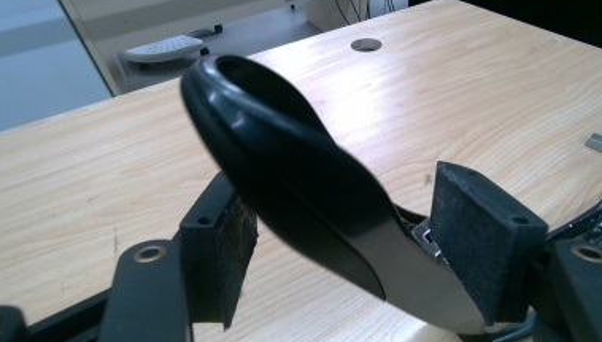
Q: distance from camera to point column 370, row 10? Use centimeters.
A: Approx. 178.0 centimeters
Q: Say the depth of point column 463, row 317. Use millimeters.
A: Approx. 167 millimeters
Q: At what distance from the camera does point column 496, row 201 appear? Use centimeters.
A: Approx. 7.8 centimeters
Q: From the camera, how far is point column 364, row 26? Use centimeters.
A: Approx. 60.2 centimeters
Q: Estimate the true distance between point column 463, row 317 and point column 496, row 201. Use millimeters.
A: Approx. 116 millimeters
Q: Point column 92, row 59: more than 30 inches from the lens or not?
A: Yes
